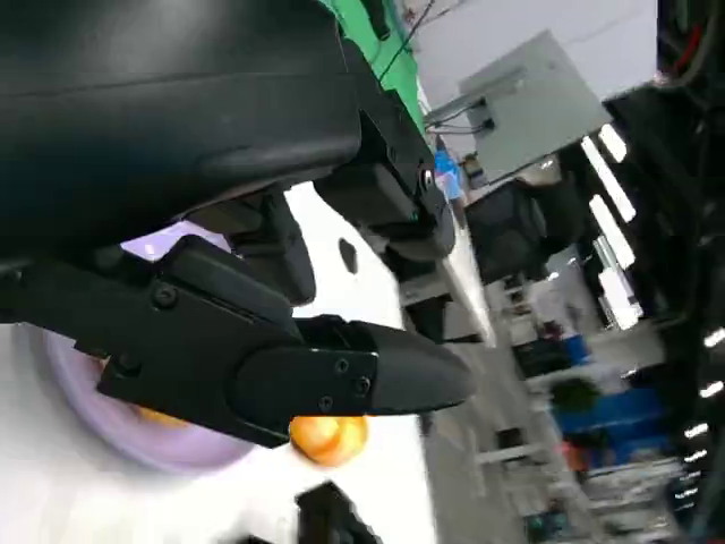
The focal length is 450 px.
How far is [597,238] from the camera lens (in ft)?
17.070

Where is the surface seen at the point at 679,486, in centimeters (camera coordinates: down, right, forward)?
(215.7, 313.1, 444.3)

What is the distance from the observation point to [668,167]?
395.5cm

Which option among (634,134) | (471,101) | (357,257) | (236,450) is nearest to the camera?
(236,450)

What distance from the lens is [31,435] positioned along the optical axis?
21.2 cm

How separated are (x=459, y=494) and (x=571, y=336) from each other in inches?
115.64

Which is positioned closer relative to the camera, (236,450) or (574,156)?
(236,450)

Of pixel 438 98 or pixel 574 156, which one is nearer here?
pixel 438 98

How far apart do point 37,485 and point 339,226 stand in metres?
0.540

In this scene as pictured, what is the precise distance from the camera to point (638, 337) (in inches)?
201.01

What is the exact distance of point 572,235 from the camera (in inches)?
85.12

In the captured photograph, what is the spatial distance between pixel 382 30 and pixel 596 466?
5.159 m

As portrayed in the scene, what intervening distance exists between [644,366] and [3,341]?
5948 millimetres

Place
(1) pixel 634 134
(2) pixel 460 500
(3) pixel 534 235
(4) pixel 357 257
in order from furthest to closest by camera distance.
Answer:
(1) pixel 634 134 → (2) pixel 460 500 → (3) pixel 534 235 → (4) pixel 357 257

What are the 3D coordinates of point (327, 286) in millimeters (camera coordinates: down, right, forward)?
(16, -53, 586)

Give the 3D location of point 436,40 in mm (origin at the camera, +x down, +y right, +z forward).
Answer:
(-1050, 305, 1985)

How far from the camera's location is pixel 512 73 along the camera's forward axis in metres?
1.436

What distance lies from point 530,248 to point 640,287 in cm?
372.2

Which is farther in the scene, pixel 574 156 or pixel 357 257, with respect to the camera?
pixel 574 156

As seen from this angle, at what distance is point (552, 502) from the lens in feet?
14.268

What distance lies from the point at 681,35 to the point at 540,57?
115.15 inches

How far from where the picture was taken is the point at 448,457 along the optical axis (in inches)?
128.91

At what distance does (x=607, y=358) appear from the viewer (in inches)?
204.55
